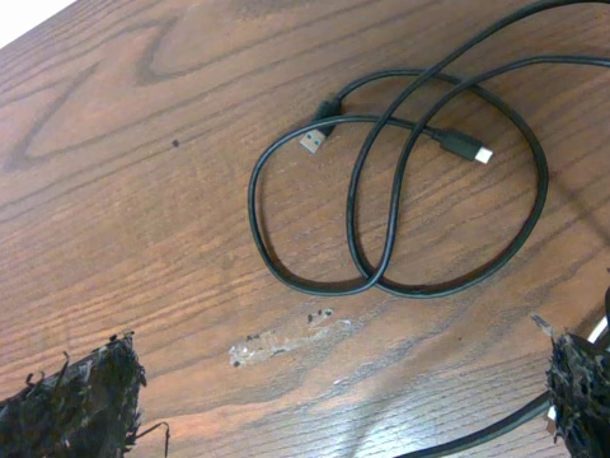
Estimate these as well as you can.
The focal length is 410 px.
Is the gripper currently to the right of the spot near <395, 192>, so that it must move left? no
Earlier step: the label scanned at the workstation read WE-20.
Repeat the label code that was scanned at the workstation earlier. The label code scanned earlier was WE-20.
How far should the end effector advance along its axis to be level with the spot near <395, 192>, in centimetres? Looks like 15.0 centimetres.
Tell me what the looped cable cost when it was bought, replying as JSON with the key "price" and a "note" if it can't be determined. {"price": null, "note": "The photo can't show what the cable cost."}
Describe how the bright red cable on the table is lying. The cable lying in loose loops on the table is black, not red.
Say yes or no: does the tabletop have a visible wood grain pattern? Yes, it does.
